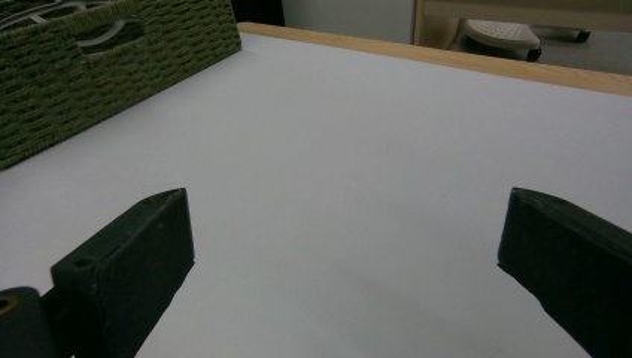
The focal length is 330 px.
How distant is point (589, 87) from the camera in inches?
14.83

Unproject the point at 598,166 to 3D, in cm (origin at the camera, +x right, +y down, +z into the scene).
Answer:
(23.2, -1.0, 26.3)

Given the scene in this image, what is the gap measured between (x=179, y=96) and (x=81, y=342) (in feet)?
1.458

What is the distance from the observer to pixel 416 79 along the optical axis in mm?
405

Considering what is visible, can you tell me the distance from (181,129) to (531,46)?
5.861 feet

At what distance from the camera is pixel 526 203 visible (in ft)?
0.252

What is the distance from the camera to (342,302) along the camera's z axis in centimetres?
20.7

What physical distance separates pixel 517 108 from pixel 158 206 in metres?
0.366

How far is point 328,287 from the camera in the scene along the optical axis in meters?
0.216

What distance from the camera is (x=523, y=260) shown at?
0.261ft

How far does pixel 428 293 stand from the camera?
0.204m

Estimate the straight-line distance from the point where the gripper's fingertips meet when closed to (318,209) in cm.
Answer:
15.6

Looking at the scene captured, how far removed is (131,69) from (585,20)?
4.637 feet

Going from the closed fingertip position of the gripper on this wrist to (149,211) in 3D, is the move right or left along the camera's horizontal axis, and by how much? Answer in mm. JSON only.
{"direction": "left", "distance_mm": 49}

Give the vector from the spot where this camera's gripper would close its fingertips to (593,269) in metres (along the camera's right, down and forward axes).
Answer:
(0.046, 0.011, -0.049)

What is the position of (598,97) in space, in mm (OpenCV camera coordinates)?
(292, -84, 332)

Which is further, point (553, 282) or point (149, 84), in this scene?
point (149, 84)

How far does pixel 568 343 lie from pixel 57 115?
20.47 inches

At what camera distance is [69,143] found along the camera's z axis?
394mm

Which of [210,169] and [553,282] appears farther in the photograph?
[210,169]

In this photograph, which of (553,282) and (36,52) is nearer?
(553,282)

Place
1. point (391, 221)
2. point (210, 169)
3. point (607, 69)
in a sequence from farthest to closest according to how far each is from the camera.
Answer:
1. point (607, 69)
2. point (210, 169)
3. point (391, 221)

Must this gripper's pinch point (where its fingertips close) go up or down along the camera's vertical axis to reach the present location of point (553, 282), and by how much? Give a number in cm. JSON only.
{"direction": "down", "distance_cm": 1.7}

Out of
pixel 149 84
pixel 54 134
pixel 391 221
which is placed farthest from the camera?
pixel 149 84

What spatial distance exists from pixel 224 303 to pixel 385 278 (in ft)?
0.358

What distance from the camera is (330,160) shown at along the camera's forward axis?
1.023 ft

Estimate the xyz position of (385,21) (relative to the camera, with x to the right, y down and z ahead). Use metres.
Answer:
(0.322, -0.723, 1.484)
